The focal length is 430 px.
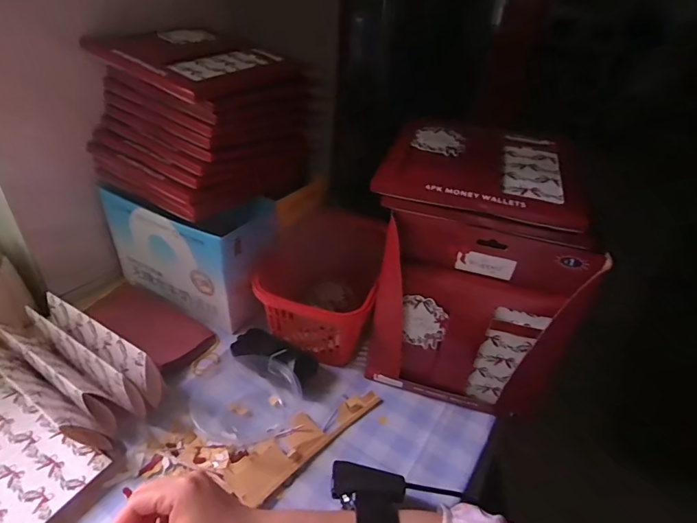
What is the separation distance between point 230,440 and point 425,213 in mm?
319

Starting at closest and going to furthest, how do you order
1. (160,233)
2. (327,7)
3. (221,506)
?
(221,506) → (160,233) → (327,7)

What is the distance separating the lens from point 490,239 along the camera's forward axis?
412 mm

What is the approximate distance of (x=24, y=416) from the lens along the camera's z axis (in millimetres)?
460

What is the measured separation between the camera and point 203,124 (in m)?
0.491

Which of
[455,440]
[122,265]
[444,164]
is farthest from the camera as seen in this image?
[122,265]

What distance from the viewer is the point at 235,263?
0.545 meters

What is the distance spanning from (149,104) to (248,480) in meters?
0.450

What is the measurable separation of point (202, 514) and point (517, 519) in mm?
423

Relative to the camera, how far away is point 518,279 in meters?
0.425

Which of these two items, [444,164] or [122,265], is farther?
[122,265]

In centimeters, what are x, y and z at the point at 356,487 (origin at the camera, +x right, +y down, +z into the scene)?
(0.7, 21.3, 40.7)

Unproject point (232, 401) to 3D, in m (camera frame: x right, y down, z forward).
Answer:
(-0.138, 0.167, 0.517)

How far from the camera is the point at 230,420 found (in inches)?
19.37

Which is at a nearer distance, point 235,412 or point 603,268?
point 603,268

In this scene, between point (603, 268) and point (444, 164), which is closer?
point (603, 268)

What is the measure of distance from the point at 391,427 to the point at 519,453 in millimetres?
169

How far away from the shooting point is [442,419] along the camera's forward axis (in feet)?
1.708

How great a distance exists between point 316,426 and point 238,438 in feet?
0.285

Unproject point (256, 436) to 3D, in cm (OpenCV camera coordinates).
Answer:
(-10.1, 19.3, 47.5)

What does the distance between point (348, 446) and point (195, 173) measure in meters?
0.353

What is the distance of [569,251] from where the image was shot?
1.286 ft

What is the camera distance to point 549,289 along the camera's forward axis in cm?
41.6
